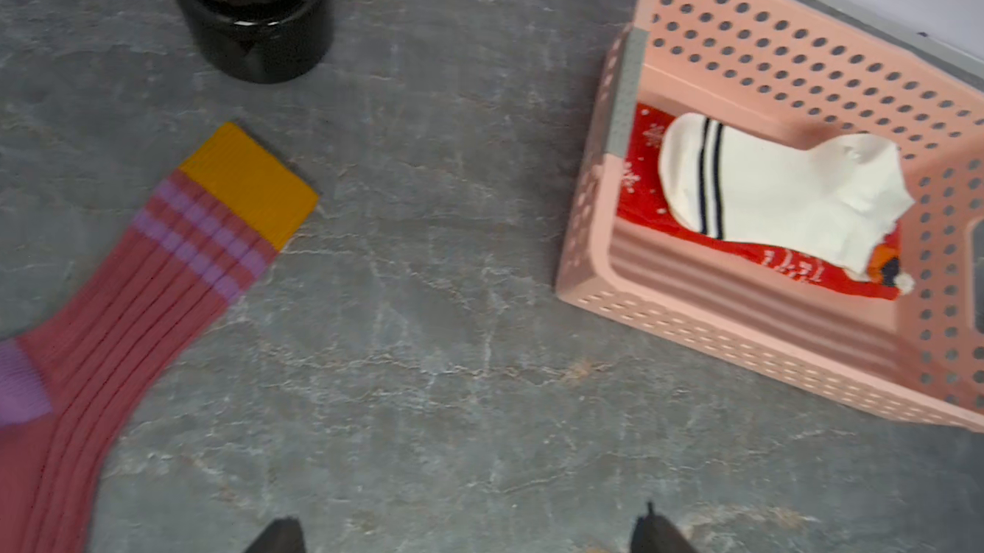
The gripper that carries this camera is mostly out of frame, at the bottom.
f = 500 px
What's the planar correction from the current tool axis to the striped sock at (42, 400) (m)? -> Left 0.208 m, down 0.080 m.
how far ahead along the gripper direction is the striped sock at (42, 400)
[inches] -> ~5.2 in.
